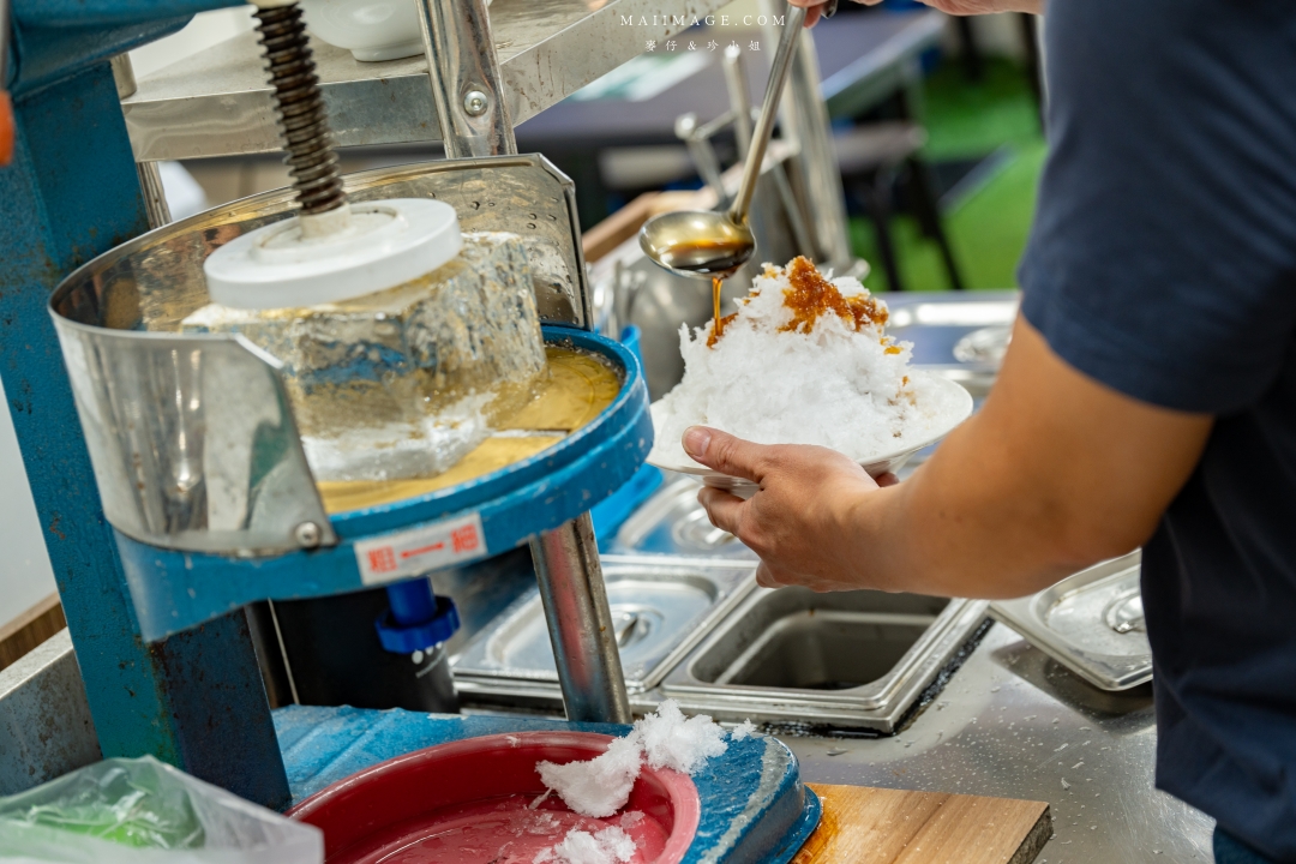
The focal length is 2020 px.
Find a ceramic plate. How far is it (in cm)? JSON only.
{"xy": [871, 466], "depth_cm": 135.1}
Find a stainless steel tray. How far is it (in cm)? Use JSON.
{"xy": [825, 658], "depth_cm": 173.0}
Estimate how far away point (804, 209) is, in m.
2.27
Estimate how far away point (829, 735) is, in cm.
144.3
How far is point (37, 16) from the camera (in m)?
1.04
